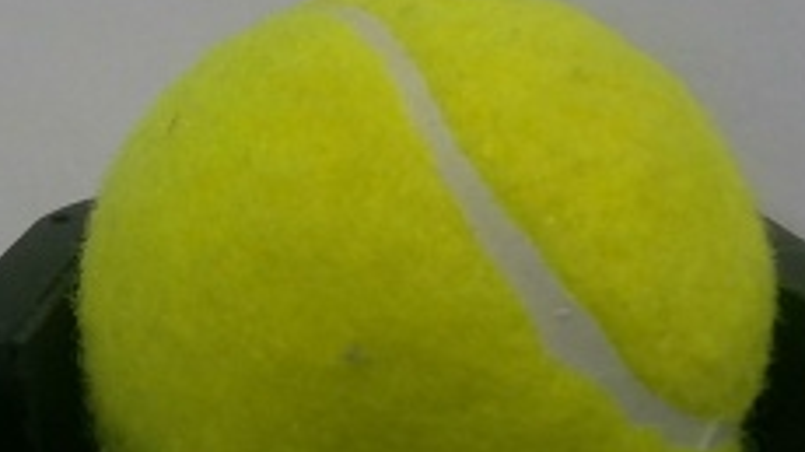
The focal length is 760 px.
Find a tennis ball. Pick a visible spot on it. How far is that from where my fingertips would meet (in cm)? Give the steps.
Where the fingertips would meet: pixel (398, 303), depth ≈ 11.2 cm
Tennis ball: pixel (425, 303), depth ≈ 5.8 cm
Forward = object depth − fingertip depth = 5.8 − 11.2 = -5.4 cm
Right of the fingertips ≈ -0.2 cm
Down from the fingertips ≈ -0.3 cm
Straight-line distance = √(forward² + right² + down²) = √((-5.4)² + (-0.2)² + (-0.3)²) = 5.4 cm
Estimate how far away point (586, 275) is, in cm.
6.0
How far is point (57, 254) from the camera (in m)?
0.089
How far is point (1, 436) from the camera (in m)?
0.074
